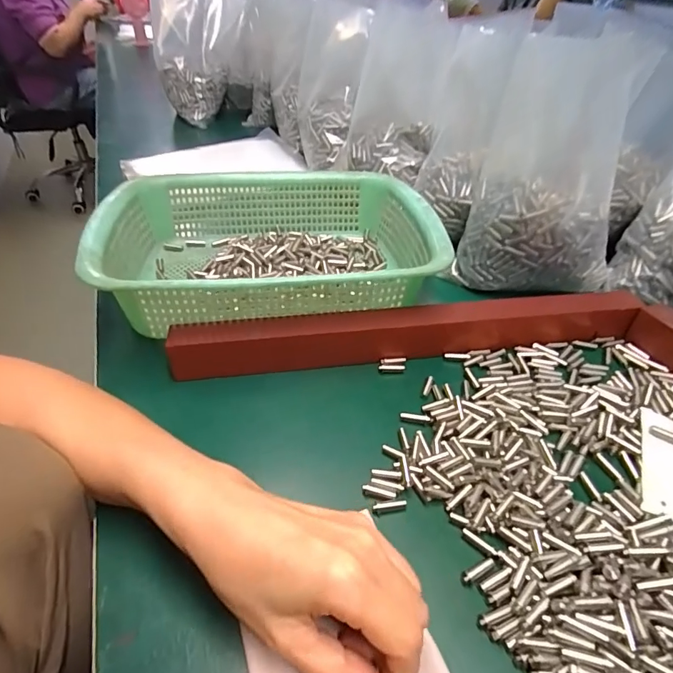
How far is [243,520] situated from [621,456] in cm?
25.7

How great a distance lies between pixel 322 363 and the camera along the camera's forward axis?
1.200 feet

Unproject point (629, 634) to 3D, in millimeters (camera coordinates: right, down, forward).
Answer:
(139, 141, 210)

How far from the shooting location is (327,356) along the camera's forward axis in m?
0.361

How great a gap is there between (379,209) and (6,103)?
7.077ft

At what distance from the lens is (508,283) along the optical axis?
1.443 ft

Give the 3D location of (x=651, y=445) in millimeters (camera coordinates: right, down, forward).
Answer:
(218, 75, 307)

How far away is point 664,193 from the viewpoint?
420 millimetres

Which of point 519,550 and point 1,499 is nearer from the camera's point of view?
point 1,499

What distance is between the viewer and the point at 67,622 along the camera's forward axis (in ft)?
0.710

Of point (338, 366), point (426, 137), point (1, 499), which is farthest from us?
point (426, 137)

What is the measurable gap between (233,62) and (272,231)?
1.782 ft

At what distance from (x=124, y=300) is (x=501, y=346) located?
0.310 metres

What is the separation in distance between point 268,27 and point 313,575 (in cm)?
87.8

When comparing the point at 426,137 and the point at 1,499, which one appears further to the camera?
the point at 426,137

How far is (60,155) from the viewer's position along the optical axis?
2.092m

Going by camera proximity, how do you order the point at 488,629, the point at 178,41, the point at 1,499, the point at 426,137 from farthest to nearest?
1. the point at 178,41
2. the point at 426,137
3. the point at 488,629
4. the point at 1,499

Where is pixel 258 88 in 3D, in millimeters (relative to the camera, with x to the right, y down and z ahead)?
(-140, -450, 803)

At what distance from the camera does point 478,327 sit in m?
0.369

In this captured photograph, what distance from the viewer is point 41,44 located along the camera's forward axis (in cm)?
169.4

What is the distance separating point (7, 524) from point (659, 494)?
1.147ft

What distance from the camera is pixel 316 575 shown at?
18.3cm

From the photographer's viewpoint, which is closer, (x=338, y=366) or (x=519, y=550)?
(x=519, y=550)
